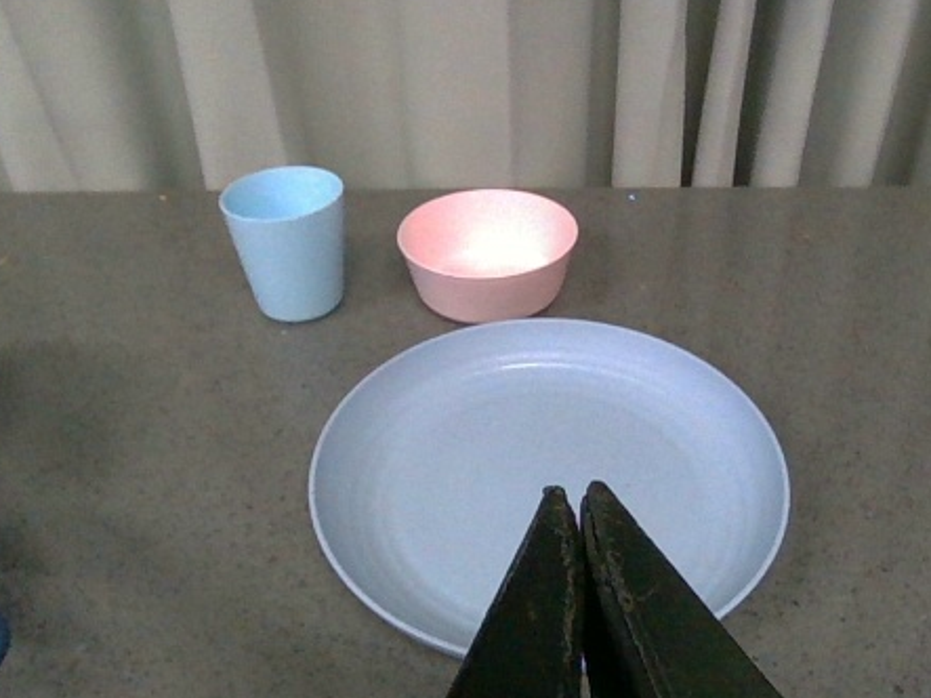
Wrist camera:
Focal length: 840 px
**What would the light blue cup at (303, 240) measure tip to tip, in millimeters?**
105 mm

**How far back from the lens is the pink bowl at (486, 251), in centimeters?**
61.6 cm

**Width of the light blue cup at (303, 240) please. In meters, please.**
0.066 m

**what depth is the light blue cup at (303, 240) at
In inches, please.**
20.4 in

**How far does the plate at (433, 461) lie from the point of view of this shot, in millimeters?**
436 mm

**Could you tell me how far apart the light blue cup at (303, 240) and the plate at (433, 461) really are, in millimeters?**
172 mm

